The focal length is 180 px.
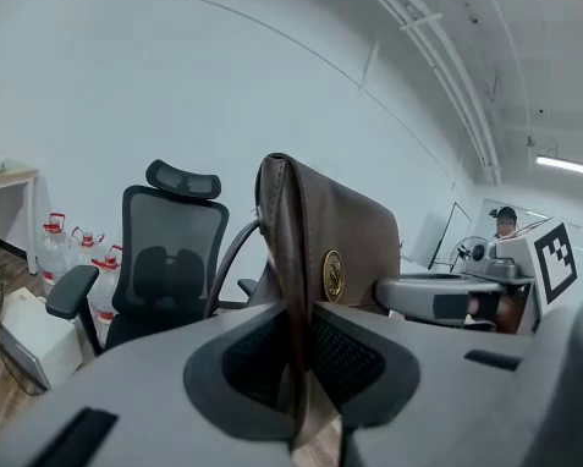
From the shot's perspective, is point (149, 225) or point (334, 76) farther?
point (334, 76)

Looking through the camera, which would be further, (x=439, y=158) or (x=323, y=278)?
(x=439, y=158)

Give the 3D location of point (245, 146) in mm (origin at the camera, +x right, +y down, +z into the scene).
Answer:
(-300, -557, 1079)

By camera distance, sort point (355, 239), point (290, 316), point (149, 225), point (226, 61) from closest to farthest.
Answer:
point (290, 316)
point (355, 239)
point (149, 225)
point (226, 61)

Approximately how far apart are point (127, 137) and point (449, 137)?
361.7 cm

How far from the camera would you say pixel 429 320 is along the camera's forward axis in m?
0.117

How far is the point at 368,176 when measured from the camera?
1.576m

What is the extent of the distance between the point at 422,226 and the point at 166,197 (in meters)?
2.886

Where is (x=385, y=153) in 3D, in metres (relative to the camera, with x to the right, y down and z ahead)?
(0.923, -0.766, 1.576)

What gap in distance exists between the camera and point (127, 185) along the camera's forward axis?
0.865 m

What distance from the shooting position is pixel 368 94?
1.281 metres

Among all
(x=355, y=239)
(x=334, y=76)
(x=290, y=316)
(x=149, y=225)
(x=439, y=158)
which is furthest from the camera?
(x=439, y=158)

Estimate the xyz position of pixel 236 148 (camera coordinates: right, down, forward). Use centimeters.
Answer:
(-35.1, -53.4, 106.4)

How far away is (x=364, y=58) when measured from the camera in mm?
1132

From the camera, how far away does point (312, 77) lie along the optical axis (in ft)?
3.483

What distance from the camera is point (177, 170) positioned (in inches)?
31.05

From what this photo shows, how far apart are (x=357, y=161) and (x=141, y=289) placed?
5.584 feet

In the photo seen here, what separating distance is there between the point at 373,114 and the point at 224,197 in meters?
1.460

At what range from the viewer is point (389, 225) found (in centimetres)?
15.8

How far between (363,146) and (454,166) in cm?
220.1

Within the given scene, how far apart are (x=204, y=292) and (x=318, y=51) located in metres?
1.759

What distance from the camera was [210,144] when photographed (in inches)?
39.18

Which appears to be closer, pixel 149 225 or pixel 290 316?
pixel 290 316
